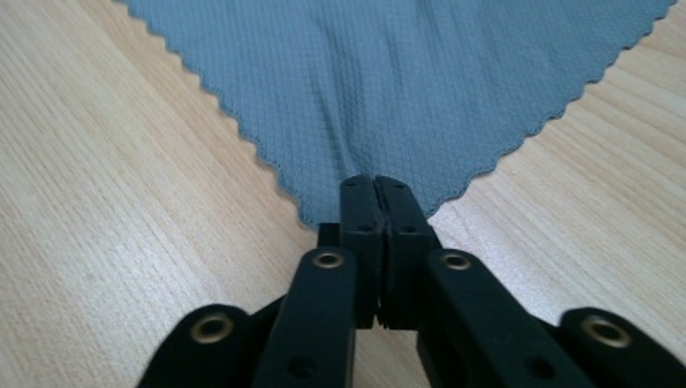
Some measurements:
Q: Point (419, 285) — depth (centimeters)? Just the number.
A: 7.7
Q: Point (408, 341) is less than 6 cm from camera, true?
A: no
Q: Tell me the distance from the camera to point (96, 113). Report lengths in centimeters. Just the number.
A: 13.1
Q: So how far away from us is point (152, 31) in this picture (centimeters)? Just the number.
A: 14.7
Q: What is the distance between the camera and point (432, 160) (centimeters)? Just the number.
A: 12.8
